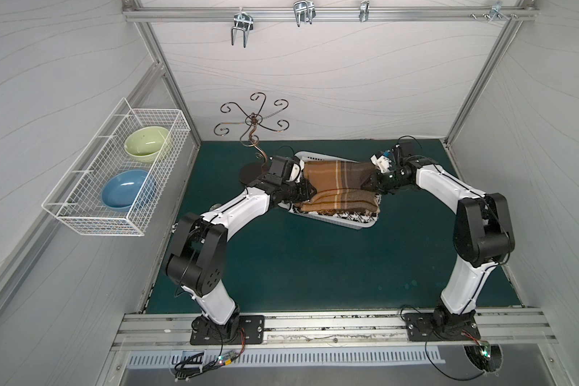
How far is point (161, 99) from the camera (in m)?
0.981
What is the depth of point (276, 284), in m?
0.884
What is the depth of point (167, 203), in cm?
104.9
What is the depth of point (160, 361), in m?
0.708
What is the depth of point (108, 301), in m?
0.715
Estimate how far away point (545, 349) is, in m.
0.727
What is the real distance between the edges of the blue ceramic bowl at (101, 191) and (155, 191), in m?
0.135
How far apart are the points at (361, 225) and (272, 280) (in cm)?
34.8
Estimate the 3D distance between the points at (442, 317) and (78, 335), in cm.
87.8
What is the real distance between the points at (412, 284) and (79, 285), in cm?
89.3
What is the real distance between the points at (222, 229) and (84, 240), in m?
0.441
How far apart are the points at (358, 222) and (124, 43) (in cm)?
89.6
